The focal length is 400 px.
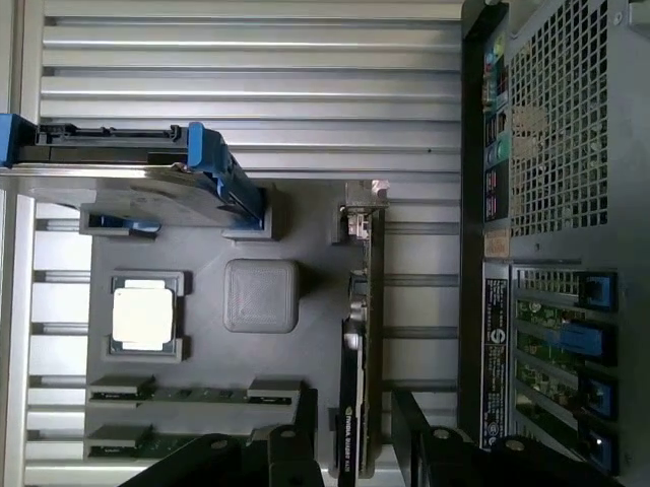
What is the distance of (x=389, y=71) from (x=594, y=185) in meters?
0.192

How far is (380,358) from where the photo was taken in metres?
0.297

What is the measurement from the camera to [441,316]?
302 millimetres

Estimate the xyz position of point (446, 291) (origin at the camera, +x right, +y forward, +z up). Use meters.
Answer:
(0.093, 0.303, -0.033)

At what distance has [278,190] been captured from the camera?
0.303 meters

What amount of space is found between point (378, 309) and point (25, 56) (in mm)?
338

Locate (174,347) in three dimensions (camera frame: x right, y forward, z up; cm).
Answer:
(-10.6, 28.2, -7.0)

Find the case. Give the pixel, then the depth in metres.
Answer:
(569, 122), 0.189 metres

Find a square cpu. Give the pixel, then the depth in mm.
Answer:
[143,318], 280 mm

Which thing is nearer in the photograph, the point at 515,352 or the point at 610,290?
the point at 610,290

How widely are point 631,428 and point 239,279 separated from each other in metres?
0.154

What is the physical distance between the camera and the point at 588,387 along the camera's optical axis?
0.531 feet

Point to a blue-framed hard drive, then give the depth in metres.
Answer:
[133, 187], 0.168 metres

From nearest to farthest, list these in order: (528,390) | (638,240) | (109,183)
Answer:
(638,240)
(109,183)
(528,390)

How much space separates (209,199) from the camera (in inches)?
7.49

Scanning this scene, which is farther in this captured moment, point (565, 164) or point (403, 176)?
point (403, 176)

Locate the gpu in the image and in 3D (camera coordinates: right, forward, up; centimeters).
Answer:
[363, 305], at (2.2, 22.3, -3.2)

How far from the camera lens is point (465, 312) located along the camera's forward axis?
28.4cm

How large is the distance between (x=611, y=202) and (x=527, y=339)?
0.486 ft

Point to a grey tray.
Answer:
[306, 305]

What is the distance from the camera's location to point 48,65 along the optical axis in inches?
12.27

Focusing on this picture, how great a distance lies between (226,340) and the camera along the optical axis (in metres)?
0.294
